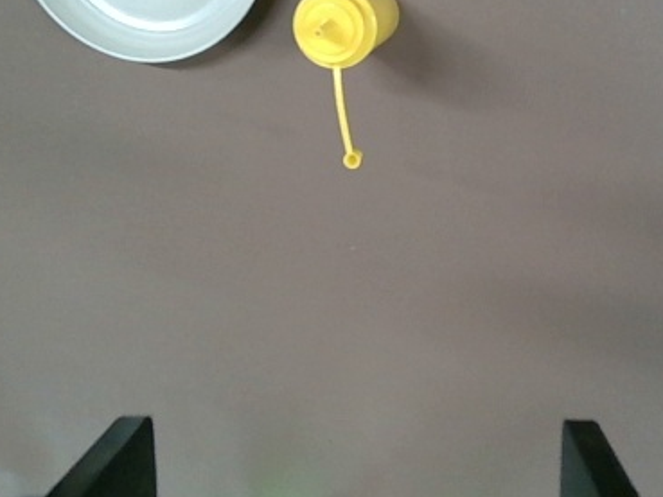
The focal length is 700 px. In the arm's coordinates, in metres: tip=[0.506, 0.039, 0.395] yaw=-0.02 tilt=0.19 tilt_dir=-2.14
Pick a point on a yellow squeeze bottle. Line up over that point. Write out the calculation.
Yellow squeeze bottle: pixel (344, 20)
Where the gripper would land: (441, 120)
Error right in the image: about -0.046 m
Error up in the image: about 0.084 m
Image right, in the arm's axes = (cos(yaw), sin(yaw)) = (cos(-0.02), sin(-0.02)) = (1.000, -0.020)
Image up, in the arm's axes = (-sin(yaw), cos(yaw)) = (0.020, 1.000)
Move = error right * image right + error up * image up = -0.046 * (1.000, -0.020) + 0.084 * (0.020, 1.000) = (-0.044, 0.085) m
New position = tip + move = (0.506, 0.039) + (-0.044, 0.085) = (0.462, 0.124) m
Distance to move = sqrt((-0.044)^2 + 0.085^2) = 0.096 m
Lined up before the move (within 0.02 m)? 0.096 >= 0.02, so no
